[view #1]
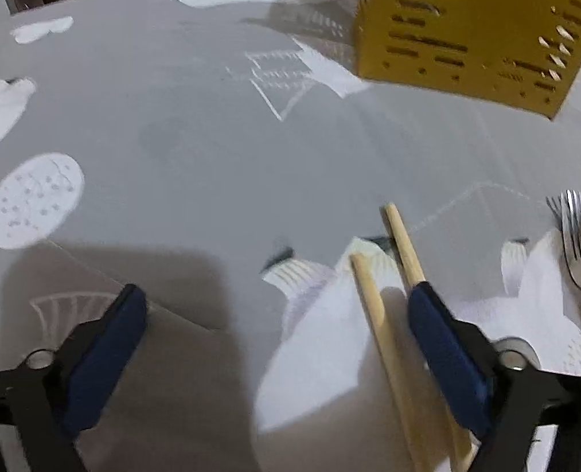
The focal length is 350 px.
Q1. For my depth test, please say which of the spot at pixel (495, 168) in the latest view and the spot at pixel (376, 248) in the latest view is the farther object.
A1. The spot at pixel (495, 168) in the latest view.

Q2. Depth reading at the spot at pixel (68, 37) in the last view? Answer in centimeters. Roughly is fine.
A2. About 22 centimetres.

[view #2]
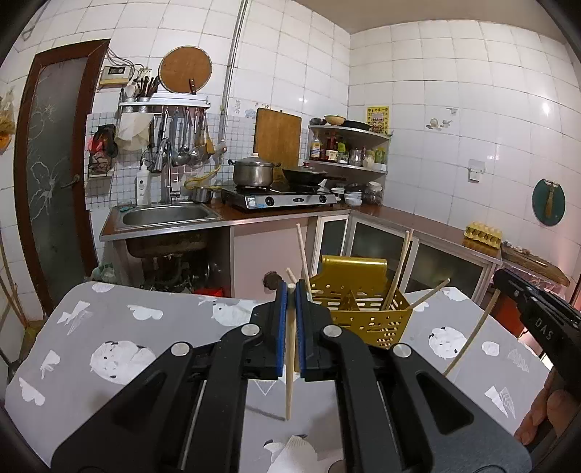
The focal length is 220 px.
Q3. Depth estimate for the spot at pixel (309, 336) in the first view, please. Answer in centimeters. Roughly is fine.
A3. About 12 centimetres.

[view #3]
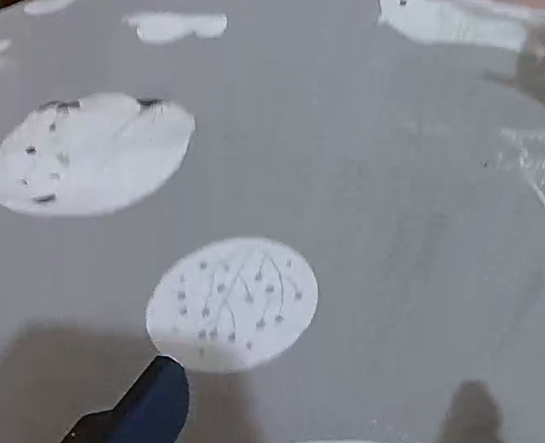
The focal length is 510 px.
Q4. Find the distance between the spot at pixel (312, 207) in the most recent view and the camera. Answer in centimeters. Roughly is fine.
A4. About 21 centimetres.

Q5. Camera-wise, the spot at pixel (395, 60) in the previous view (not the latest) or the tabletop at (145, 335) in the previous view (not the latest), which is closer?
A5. The tabletop at (145, 335) in the previous view (not the latest).

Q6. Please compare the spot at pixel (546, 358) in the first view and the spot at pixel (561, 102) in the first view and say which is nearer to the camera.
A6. The spot at pixel (546, 358) in the first view.

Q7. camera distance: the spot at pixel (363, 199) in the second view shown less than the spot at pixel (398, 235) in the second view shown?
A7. No.

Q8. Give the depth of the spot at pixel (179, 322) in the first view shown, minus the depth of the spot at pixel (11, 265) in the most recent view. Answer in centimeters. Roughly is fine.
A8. -9 centimetres.

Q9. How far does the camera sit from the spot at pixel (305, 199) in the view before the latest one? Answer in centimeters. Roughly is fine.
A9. About 139 centimetres.

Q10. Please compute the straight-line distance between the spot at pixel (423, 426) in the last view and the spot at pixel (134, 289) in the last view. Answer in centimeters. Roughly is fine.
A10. About 11 centimetres.

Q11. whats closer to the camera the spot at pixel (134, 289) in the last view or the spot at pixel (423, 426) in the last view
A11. The spot at pixel (423, 426) in the last view.

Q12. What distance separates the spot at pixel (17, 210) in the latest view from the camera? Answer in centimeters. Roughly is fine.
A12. About 23 centimetres.

